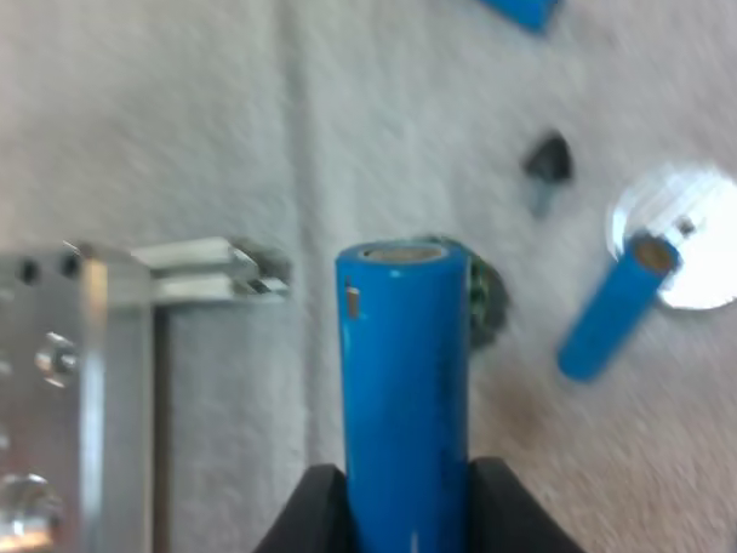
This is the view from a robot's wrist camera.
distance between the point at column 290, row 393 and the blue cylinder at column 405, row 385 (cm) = 24
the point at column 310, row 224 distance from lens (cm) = 32
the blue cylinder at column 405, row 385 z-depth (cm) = 8
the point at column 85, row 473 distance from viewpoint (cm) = 28
